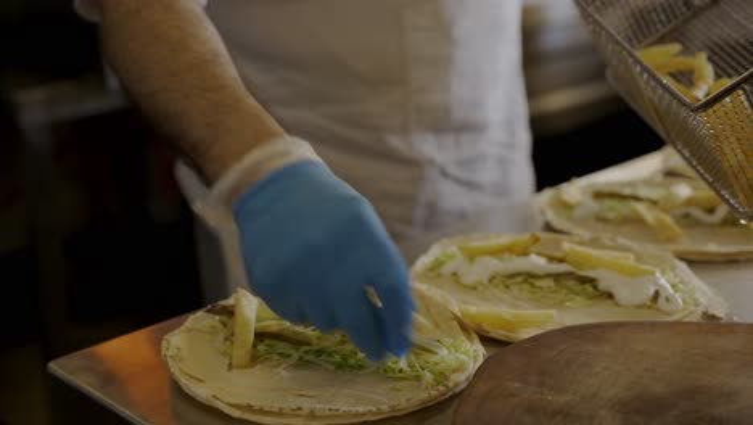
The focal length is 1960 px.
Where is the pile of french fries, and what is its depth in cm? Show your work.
Pixel: (683, 65)
Opposite edges: (642, 49), (720, 89)
Span in the image = √((720 − 642)² + (89 − 49)²) = 88 px
Real span ≈ 8.1 cm
Depth = focal length × real span ÷ span in the image = 1960 × 8.1 ÷ 88 = 180.4 cm
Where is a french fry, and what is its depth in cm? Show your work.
Pixel: (507, 317)
Opposite edges: (460, 316), (554, 319)
Span in the image = √((554 − 460)² + (319 − 316)²) = 94 px
Real span ≈ 8.0 cm
Depth = focal length × real span ÷ span in the image = 1960 × 8.0 ÷ 94 = 166.8 cm
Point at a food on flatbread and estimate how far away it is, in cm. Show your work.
Pixel: (560, 284)
Opposite edges: (412, 274), (724, 303)
Span in the image = √((724 − 412)² + (303 − 274)²) = 313 px
Real span ≈ 28.7 cm
Depth = focal length × real span ÷ span in the image = 1960 × 28.7 ÷ 313 = 179.7 cm
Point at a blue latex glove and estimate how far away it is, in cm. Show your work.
Pixel: (324, 258)
Opposite edges: (258, 182), (407, 348)
Span in the image = √((407 − 258)² + (348 − 182)²) = 223 px
Real span ≈ 16.4 cm
Depth = focal length × real span ÷ span in the image = 1960 × 16.4 ÷ 223 = 144.1 cm
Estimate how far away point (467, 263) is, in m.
1.832
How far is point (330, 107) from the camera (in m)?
2.125
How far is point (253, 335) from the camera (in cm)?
164.1
